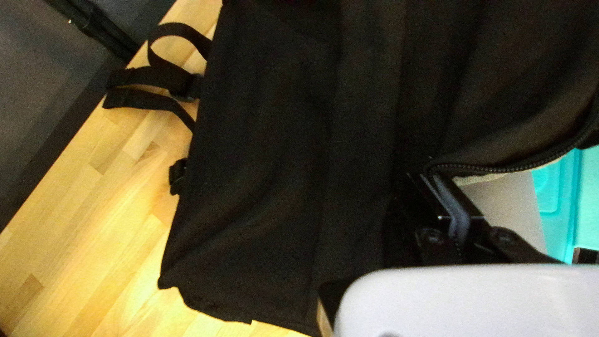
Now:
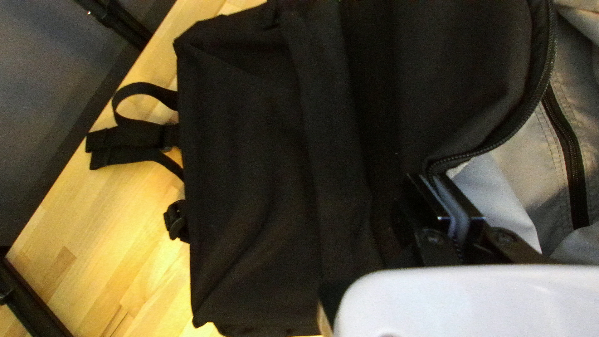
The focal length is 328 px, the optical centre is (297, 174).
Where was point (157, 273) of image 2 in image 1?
[132, 307]
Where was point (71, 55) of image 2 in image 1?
[48, 64]
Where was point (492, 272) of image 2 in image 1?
on the gripper
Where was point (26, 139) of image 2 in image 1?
out of view
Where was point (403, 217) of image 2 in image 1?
on the gripper
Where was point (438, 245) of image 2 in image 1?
on the gripper
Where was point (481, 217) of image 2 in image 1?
on the gripper
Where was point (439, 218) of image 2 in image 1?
on the gripper
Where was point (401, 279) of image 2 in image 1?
on the gripper
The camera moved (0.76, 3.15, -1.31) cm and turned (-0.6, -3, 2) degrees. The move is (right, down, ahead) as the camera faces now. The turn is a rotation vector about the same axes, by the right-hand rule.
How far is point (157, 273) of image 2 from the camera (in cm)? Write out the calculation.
Match in image 1: (132, 307)
Lens distortion: small
Corrected for the turn = (132, 307) rotated by (0.6, 3, -2) degrees = (158, 305)
Shift in y = 305 - 273 = 32 px
Pixels from centre = 305 - 174 = 131 px
Depth = (focal length × move down - pixels from centre × move ahead) / shift = (328 × 3.15 - 131 × (-1.31)) / 32 = (1033.2 - (-171.61)) / 32 = 1204.81 / 32 = 37.7 cm
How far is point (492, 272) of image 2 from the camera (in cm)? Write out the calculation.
Match in image 1: it moves with the camera, so can't triangulate
Depth ≈ 8.0 cm
